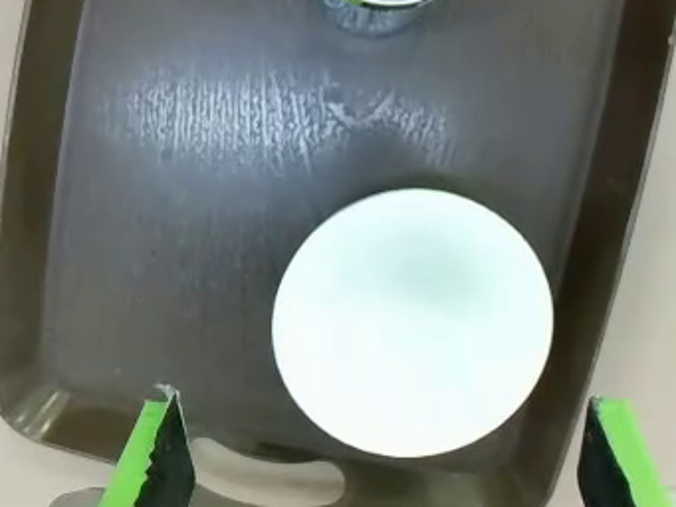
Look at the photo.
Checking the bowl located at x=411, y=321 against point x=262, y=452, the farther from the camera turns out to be point x=262, y=452.
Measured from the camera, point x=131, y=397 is 14.1 inches away.
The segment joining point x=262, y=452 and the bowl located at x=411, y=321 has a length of 5.1 inches.
